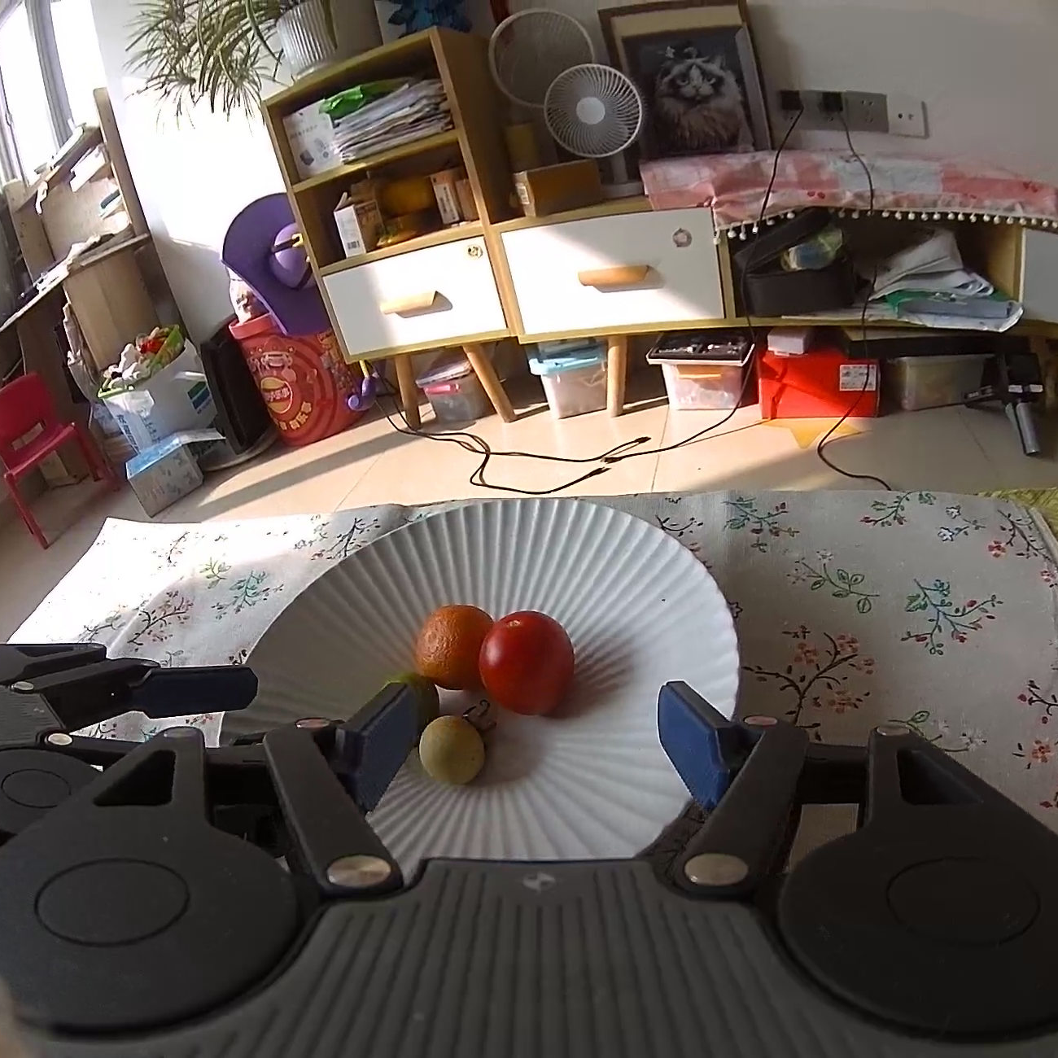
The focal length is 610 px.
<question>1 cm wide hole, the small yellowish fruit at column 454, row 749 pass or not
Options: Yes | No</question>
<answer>No</answer>
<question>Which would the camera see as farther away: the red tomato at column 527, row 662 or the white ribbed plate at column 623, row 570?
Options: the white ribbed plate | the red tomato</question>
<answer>the white ribbed plate</answer>
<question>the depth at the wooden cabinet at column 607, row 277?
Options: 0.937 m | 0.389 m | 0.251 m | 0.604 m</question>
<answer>0.937 m</answer>
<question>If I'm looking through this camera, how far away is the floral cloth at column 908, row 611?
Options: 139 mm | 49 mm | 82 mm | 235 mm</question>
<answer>235 mm</answer>
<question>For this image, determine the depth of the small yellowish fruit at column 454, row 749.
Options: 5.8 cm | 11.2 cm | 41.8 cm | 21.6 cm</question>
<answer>21.6 cm</answer>
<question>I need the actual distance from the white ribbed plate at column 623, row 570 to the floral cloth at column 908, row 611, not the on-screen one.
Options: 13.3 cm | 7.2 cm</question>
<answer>13.3 cm</answer>
